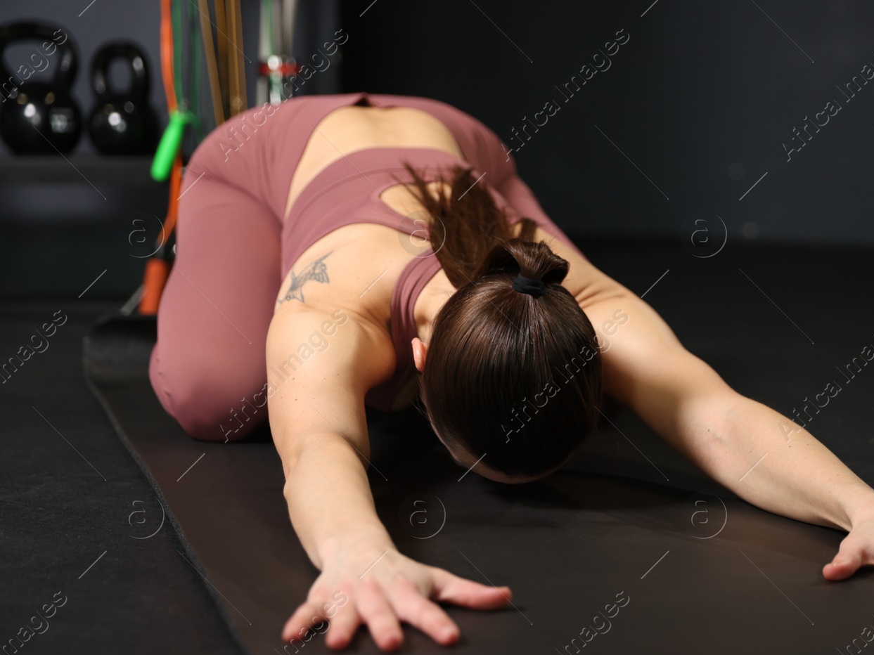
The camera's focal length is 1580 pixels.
The span of the black kettlebell at pixel (121,108) along its longest direction is 0.23 m.
Along the camera's viewing axis, the pink sports bra at pixel (365,207) is 2.01 m out.
Of the mauve leggings at pixel (216,310) and the black kettlebell at pixel (121,108), the more distant from the viewpoint is the black kettlebell.
